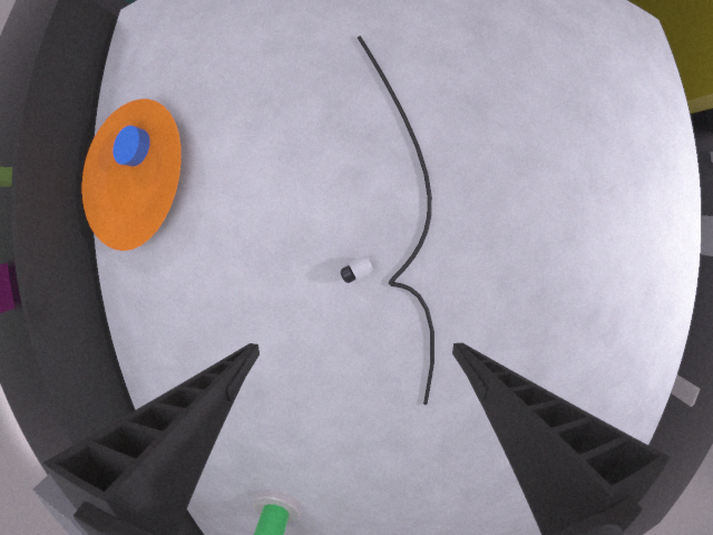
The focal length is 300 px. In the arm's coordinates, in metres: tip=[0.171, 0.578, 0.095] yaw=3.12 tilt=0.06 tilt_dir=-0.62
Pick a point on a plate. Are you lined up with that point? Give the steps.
Plate: at (132, 190)
Going straight down, the gripper lands at: (363, 276)
Error right in the picture ≈ -0.331 m
Error up in the picture ≈ 0.118 m
Picture right, in the arm's axes = (cos(yaw), sin(yaw)) = (cos(3.12), sin(3.12)) = (-1.000, 0.022)
Picture up, in the arm's axes = (-sin(yaw), cos(yaw)) = (-0.022, -1.000)
Move = error right × picture right + error up × picture up = -0.331 × (-1.000, 0.022) + 0.118 × (-0.022, -1.000) = (0.328, -0.125) m
Target = tip + move = (0.171, 0.578) + (0.328, -0.125) = (0.499, 0.453) m
Distance to move = √(0.328² + (-0.125)²) = 0.351 m
Lined up (within 0.02 m)? 0.351 ≥ 0.02, so no
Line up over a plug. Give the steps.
Plug: at (357, 270)
Going straight down, the gripper lands at: (363, 276)
Error right in the picture ≈ -0.006 m
Error up in the picture ≈ 0.007 m
Picture right, in the arm's axes = (cos(yaw), sin(yaw)) = (cos(3.12), sin(3.12)) = (-1.000, 0.022)
Picture up, in the arm's axes = (-sin(yaw), cos(yaw)) = (-0.022, -1.000)
Move = error right × picture right + error up × picture up = -0.006 × (-1.000, 0.022) + 0.007 × (-0.022, -1.000) = (0.006, -0.007) m
Target = tip + move = (0.171, 0.578) + (0.006, -0.007) = (0.177, 0.571) m
Distance to move = √(0.006² + (-0.007)²) = 0.009 m
Lined up before moving (within 0.02 m)? 0.009 < 0.02, so yes
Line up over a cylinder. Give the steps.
Cylinder: at (130, 146)
Going straight down, the gripper lands at: (363, 276)
Error right in the picture ≈ -0.310 m
Error up in the picture ≈ 0.174 m
Picture right, in the arm's axes = (cos(yaw), sin(yaw)) = (cos(3.12), sin(3.12)) = (-1.000, 0.022)
Picture up, in the arm's axes = (-sin(yaw), cos(yaw)) = (-0.022, -1.000)
Move = error right × picture right + error up × picture up = -0.310 × (-1.000, 0.022) + 0.174 × (-0.022, -1.000) = (0.306, -0.181) m
Target = tip + move = (0.171, 0.578) + (0.306, -0.181) = (0.477, 0.397) m
Distance to move = √(0.306² + (-0.181)²) = 0.356 m
Lined up before moving (within 0.02 m)? 0.356 ≥ 0.02, so no
